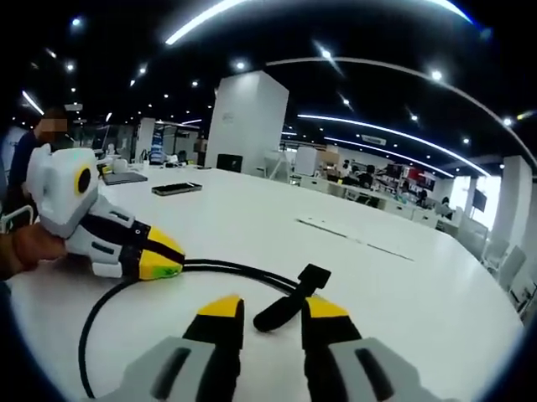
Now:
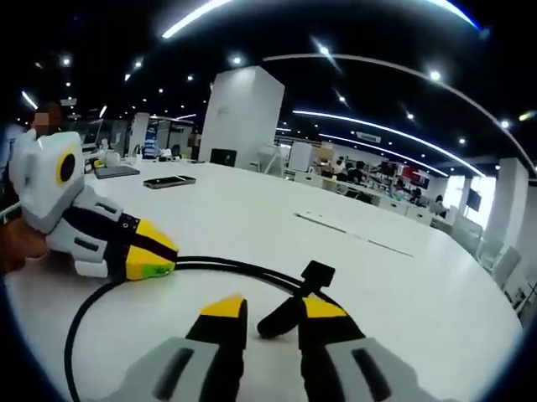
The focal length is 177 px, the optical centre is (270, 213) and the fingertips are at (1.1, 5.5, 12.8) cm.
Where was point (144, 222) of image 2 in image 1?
[155, 229]
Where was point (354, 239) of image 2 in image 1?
[355, 243]
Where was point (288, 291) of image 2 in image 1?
[285, 292]
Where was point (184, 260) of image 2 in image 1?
[190, 263]
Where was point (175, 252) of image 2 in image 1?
[183, 256]
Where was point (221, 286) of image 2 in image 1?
[223, 287]
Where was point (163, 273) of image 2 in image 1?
[171, 274]
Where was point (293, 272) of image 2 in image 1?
[291, 275]
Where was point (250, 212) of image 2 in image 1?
[254, 218]
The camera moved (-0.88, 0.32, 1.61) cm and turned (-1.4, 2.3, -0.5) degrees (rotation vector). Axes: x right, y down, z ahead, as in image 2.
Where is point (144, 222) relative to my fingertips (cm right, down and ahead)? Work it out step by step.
Same point in image 1: (155, 229)
Lens distortion: too large to triangulate
Depth: about 14.2 cm
Right of the camera: about -12.3 cm
Down from the camera: about 0.8 cm
Offset = (right, down, depth) - fingertips = (-12.3, 0.8, 14.2) - (1.1, 5.5, 12.8) = (-13.4, -4.7, 1.4) cm
Is that point where the fingertips would close? no
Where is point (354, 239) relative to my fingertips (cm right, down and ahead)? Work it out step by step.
Same point in image 1: (355, 243)
Lens distortion: small
Without the rotation = (355, 243) rotated by (1.4, -2.3, 0.5) degrees = (346, 239)
Parallax in x = 346 - 354 = -8 px, too small to triangulate
Depth: about 32.7 cm
Right of the camera: about 17.0 cm
Down from the camera: about 5.1 cm
Offset = (right, down, depth) - fingertips = (17.0, 5.1, 32.7) - (1.1, 5.5, 12.8) = (15.9, -0.4, 19.9) cm
Is that point where the fingertips would close? no
